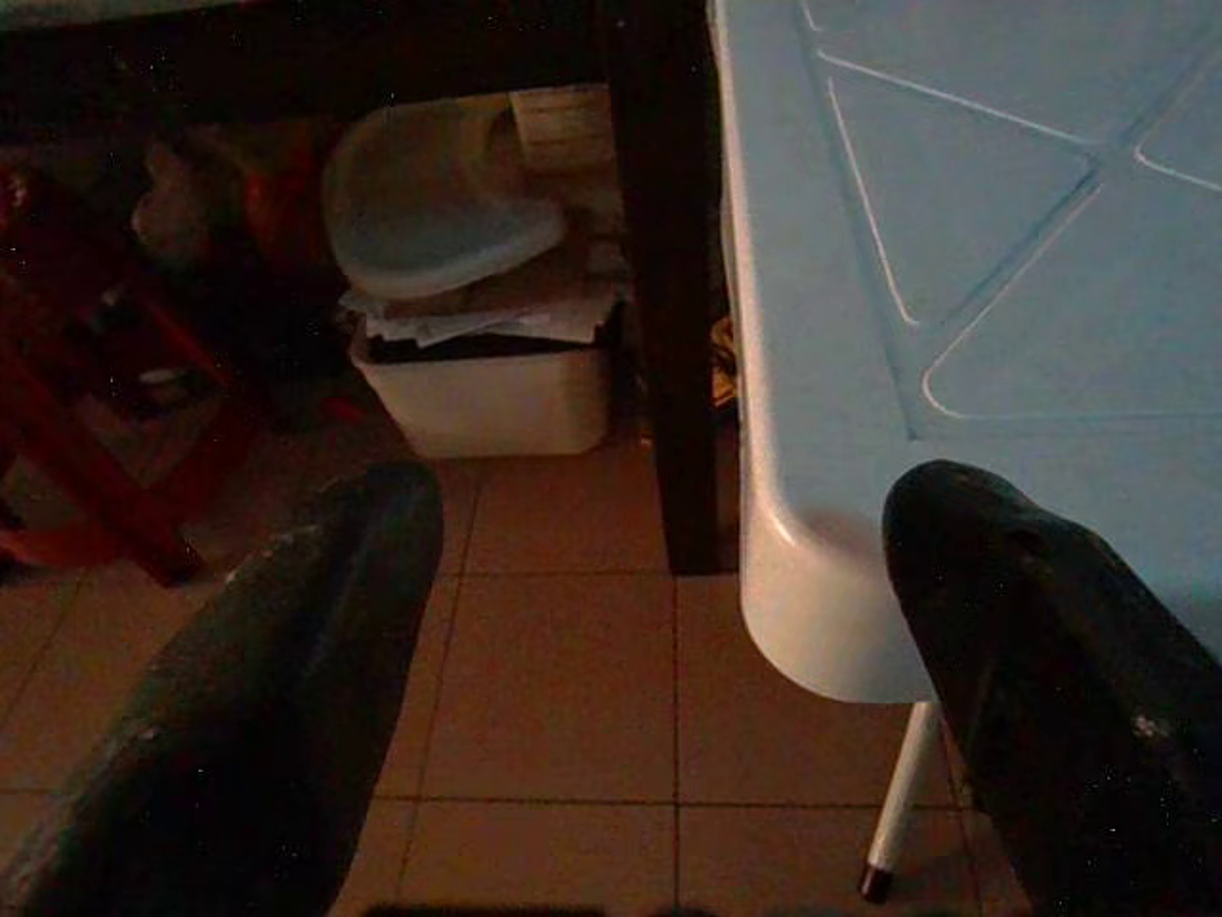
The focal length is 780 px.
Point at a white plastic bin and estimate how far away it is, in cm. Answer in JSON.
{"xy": [541, 402], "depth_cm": 91.3}
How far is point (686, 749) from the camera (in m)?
0.787
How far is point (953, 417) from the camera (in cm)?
14.3
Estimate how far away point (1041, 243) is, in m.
0.173
